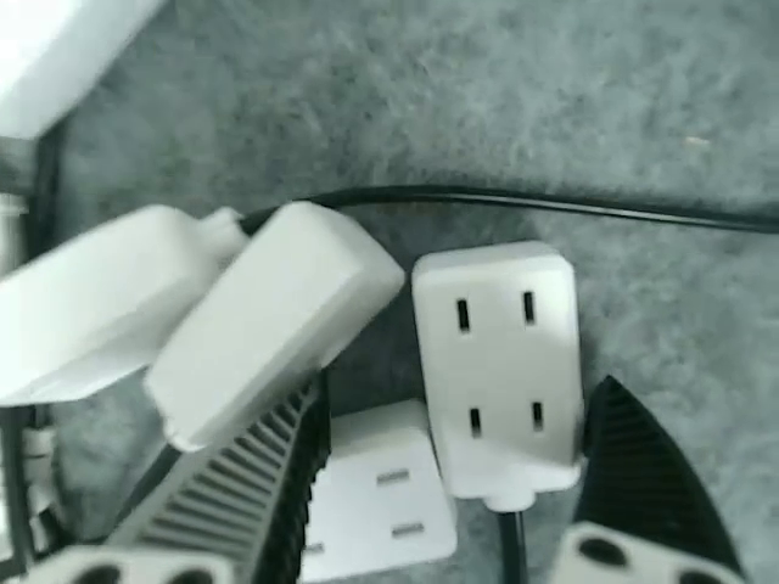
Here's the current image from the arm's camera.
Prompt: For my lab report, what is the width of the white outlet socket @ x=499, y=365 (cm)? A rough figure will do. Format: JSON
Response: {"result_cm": 3}

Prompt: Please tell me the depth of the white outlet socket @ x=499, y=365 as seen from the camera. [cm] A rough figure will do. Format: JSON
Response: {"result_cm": 11}

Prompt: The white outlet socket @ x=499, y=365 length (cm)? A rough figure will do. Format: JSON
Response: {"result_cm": 6}

